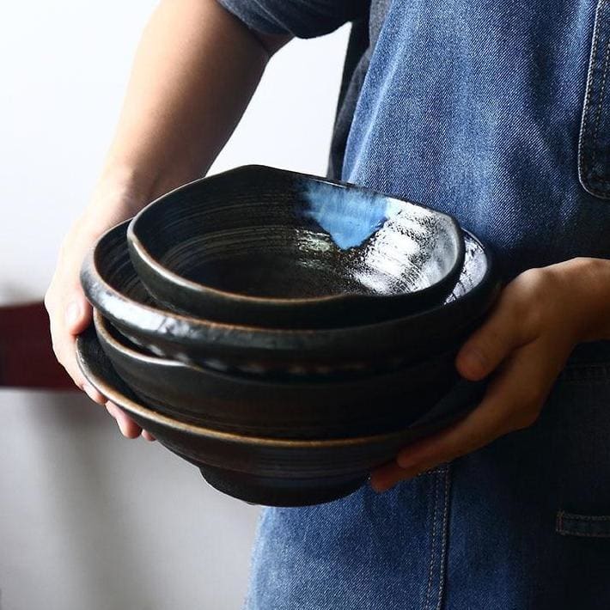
**camera distance: the bowl foot less than the ramen bowl near (292, 251)?**
yes

**Estimate depth: the spot at pixel (293, 231).**
85.1 centimetres or so.

**Which is the far one, the spot at pixel (559, 494) or the stack of ceramic bowl near (284, 327)?**
The spot at pixel (559, 494) is the more distant one.

**Depth-wise, which is further back, the spot at pixel (269, 414) or the spot at pixel (469, 70)?**
the spot at pixel (469, 70)

**How far is the stack of ceramic bowl near (284, 327) from the ramen bowl near (292, 251)?**
The distance is about 19.1 centimetres.

